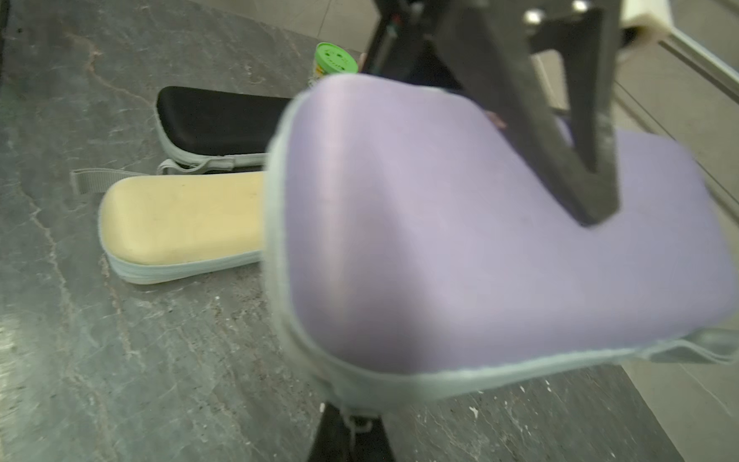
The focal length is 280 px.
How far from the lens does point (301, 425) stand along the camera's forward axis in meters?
0.217

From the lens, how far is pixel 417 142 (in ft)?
0.269

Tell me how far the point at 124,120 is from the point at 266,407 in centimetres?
28.0

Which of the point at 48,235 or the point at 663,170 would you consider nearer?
the point at 663,170

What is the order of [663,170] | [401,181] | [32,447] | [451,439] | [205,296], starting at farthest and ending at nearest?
1. [451,439]
2. [205,296]
3. [32,447]
4. [663,170]
5. [401,181]

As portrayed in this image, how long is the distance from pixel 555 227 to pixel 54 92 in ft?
1.287

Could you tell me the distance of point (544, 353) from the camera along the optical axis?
82 millimetres

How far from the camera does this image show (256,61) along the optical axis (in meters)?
0.401

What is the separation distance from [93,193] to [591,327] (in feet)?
1.063

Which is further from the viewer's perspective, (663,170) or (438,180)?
(663,170)

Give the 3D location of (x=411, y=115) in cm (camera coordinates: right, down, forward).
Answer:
(1.2, -3.2, 8.4)

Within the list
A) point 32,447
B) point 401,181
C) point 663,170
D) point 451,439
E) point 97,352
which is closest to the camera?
point 401,181

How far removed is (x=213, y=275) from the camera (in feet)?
0.771

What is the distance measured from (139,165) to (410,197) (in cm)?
28.5

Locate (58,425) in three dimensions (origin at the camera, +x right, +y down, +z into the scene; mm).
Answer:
(-180, 105, 155)

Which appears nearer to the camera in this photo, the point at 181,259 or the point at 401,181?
the point at 401,181

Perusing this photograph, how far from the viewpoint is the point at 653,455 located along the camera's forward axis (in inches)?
16.27

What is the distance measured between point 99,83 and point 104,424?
0.943 feet

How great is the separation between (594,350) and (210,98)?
326 mm

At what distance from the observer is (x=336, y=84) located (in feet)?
0.260

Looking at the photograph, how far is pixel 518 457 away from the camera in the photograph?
11.93 inches

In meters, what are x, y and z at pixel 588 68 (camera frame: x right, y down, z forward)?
(0.068, -0.047, 0.090)

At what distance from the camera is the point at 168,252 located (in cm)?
18.6
